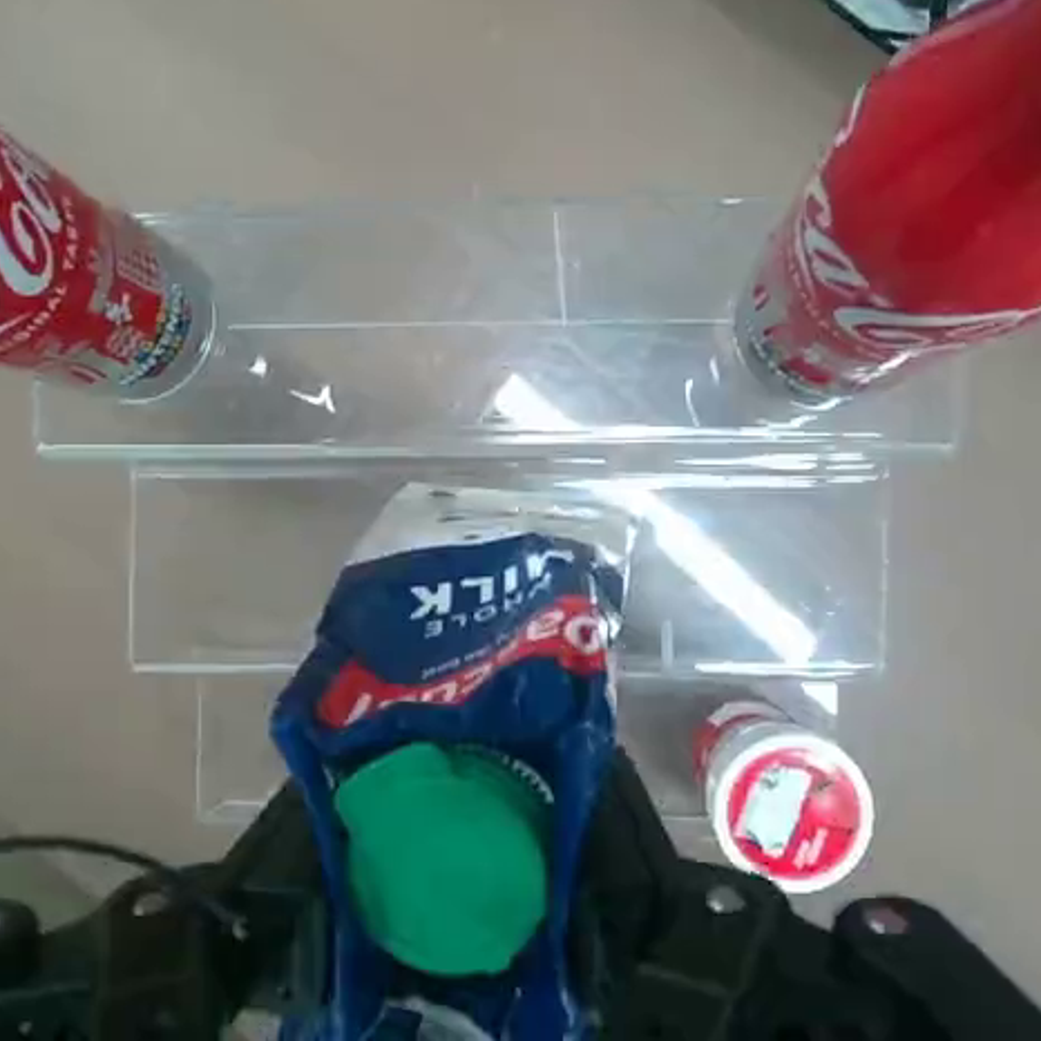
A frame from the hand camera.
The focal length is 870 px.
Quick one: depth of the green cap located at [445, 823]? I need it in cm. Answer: 10.7 centimetres
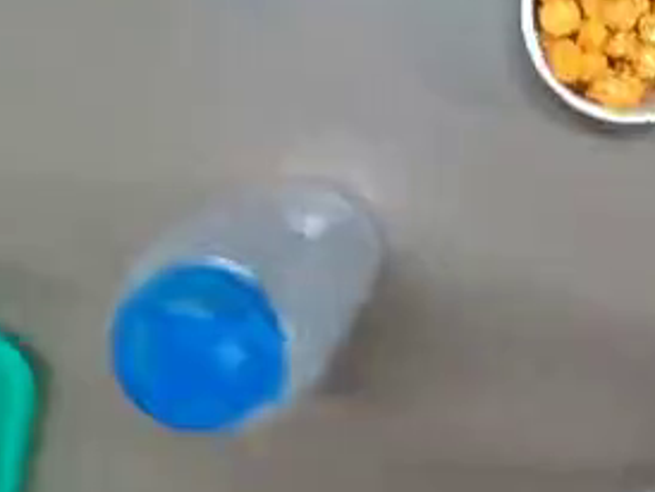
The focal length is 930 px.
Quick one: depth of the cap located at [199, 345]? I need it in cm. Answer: 33.6 centimetres
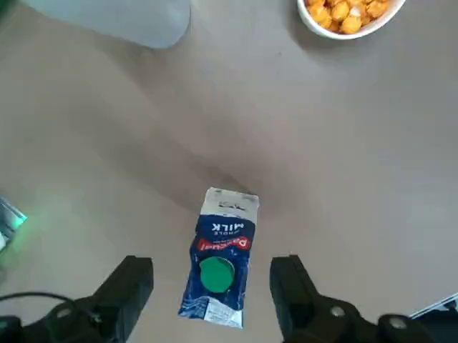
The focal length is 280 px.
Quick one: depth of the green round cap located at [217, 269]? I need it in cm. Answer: 26.2 centimetres
